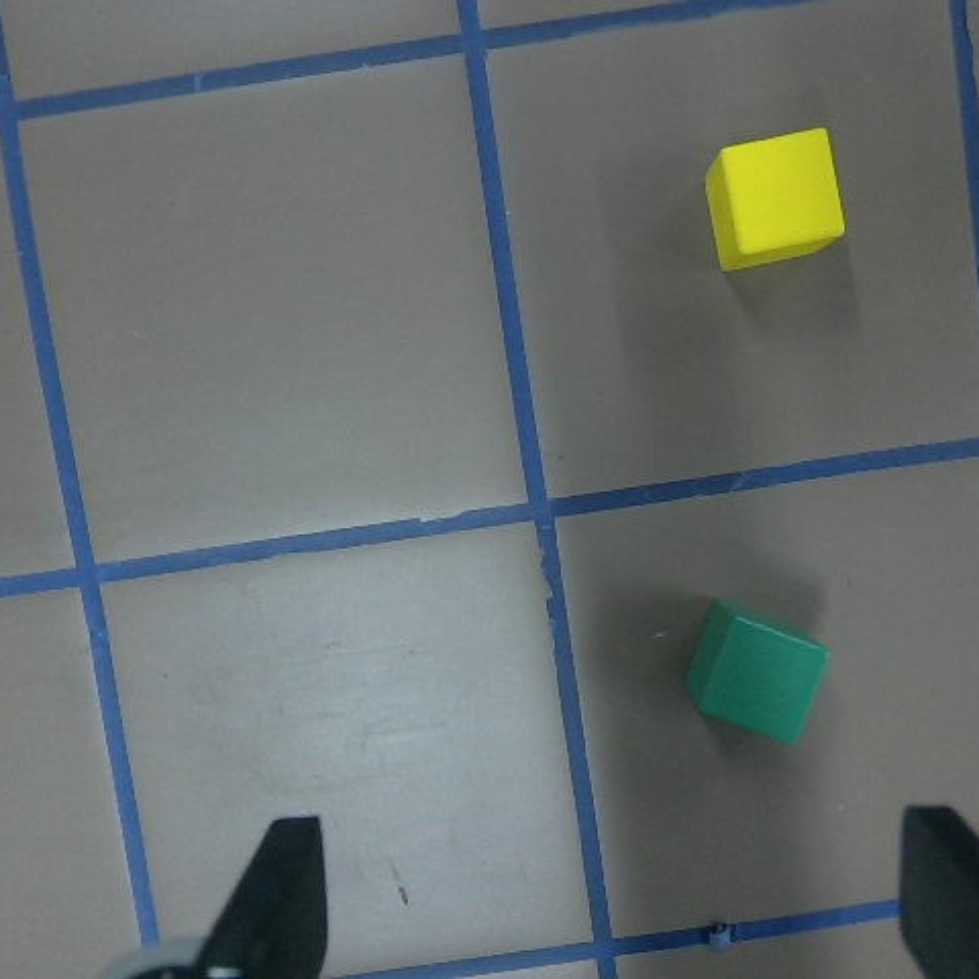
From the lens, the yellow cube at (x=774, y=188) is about 43.2 centimeters away.
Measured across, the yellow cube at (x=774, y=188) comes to 5.9 centimeters.
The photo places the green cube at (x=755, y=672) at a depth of 44.6 centimeters.
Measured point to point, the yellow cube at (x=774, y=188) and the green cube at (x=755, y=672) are 22.5 centimeters apart.
